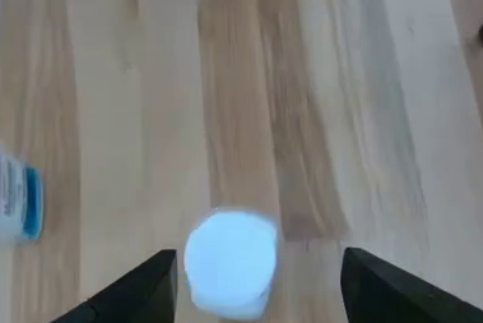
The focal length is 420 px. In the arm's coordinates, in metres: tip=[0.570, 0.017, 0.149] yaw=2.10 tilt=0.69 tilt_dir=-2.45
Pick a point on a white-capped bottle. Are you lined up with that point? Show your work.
White-capped bottle: at (231, 262)
Going straight down, the gripper lands at: (268, 289)
Gap right in the picture ≈ -0.015 m
Gap up in the picture ≈ 0.011 m
Picture right, in the arm's axes = (cos(yaw), sin(yaw)) = (cos(2.10), sin(2.10)) = (-0.505, 0.863)
Picture up, in the arm's axes = (-sin(yaw), cos(yaw)) = (-0.863, -0.505)
Move = gap right × picture right + gap up × picture up = -0.015 × (-0.505, 0.863) + 0.011 × (-0.863, -0.505) = (-0.002, -0.018) m
Goal = tip + move = (0.570, 0.017) + (-0.002, -0.018) = (0.568, -0.001) m
Distance to move = √((-0.002)² + (-0.018)²) = 0.018 m
Lined up (within 0.02 m)? 0.018 < 0.02, so yes
